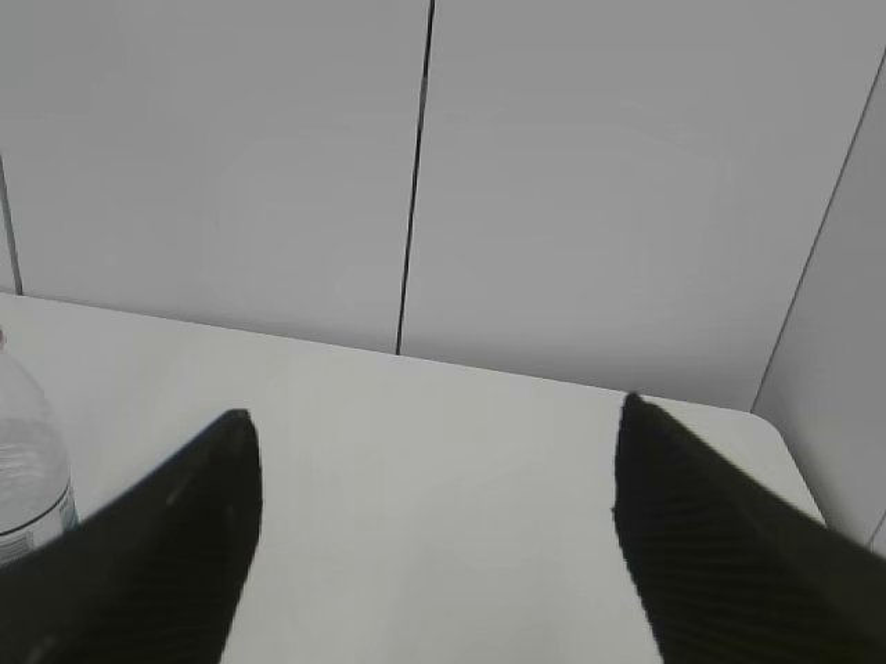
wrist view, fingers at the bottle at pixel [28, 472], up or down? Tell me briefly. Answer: Down, as the camera sees it.
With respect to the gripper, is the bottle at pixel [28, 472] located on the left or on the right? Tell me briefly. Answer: Left, that's it.
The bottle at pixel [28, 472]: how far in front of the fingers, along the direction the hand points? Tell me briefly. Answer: 6.5 inches in the pointing direction.
